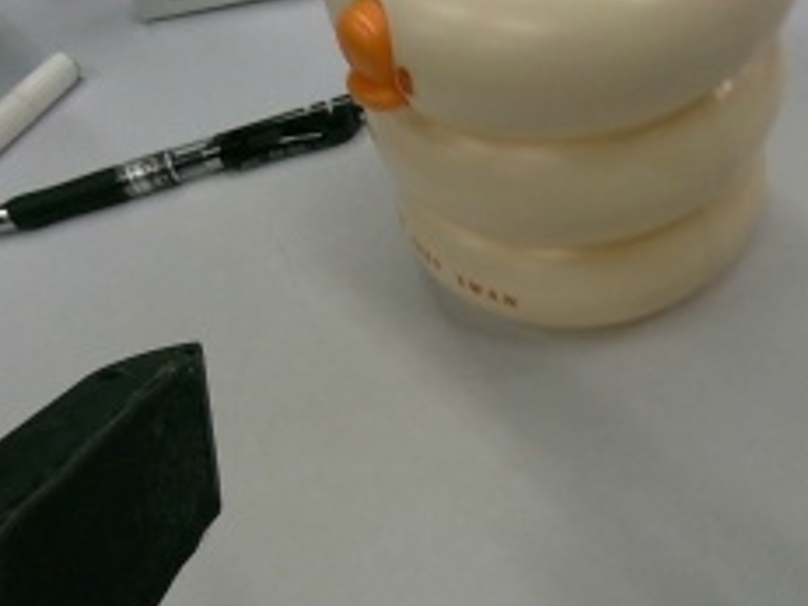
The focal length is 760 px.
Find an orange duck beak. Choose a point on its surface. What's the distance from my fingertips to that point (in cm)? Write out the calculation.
Where the fingertips would meet: pixel (568, 373), depth ≈ 11.2 cm
Orange duck beak: pixel (379, 82), depth ≈ 14.8 cm
Forward = object depth − fingertip depth = 14.8 − 11.2 = 3.6 cm
Right of the fingertips ≈ -3.4 cm
Down from the fingertips ≈ -5.4 cm
Straight-line distance = √(forward² + right² + down²) = √(3.6² + (-3.4)² + (-5.4)²) = 7.3 cm
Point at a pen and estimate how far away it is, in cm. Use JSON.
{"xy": [316, 127], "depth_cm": 26.1}
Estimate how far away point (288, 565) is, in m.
0.177
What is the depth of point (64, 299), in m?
0.238
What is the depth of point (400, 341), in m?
0.211
